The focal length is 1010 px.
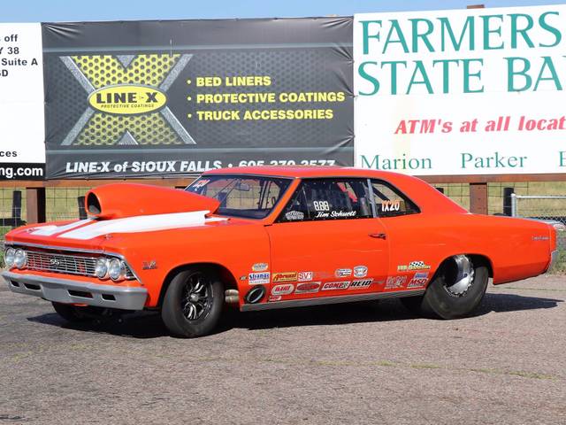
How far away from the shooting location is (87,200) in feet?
27.5

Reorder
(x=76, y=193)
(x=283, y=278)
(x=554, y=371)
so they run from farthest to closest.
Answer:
(x=76, y=193) > (x=283, y=278) > (x=554, y=371)

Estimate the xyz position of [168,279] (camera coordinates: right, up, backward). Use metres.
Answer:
(-0.87, -0.51, -7.68)

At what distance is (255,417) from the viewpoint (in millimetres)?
5414

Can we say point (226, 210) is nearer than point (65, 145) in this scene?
Yes

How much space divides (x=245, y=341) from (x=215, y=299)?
1.34ft

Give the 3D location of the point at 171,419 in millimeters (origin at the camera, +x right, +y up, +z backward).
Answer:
(-596, -1099, -5352)

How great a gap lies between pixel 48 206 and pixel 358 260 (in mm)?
17514

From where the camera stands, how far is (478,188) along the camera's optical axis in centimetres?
1511

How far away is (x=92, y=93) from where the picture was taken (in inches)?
595

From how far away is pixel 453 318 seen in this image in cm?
913

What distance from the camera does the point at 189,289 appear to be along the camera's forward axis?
7793mm

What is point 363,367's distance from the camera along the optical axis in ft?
22.4

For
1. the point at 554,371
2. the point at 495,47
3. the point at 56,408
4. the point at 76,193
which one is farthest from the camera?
the point at 76,193

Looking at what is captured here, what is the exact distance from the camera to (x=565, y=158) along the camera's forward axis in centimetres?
1483

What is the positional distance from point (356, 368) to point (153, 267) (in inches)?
68.4

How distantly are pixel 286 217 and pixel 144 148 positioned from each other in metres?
7.19

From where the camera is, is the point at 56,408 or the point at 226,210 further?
the point at 226,210

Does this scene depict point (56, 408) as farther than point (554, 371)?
No

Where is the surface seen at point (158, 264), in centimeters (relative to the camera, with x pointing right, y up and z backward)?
(-92, -38, -747)

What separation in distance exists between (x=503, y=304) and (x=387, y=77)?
5444 millimetres

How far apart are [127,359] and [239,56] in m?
8.81

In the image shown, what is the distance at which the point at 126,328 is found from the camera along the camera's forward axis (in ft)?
27.3
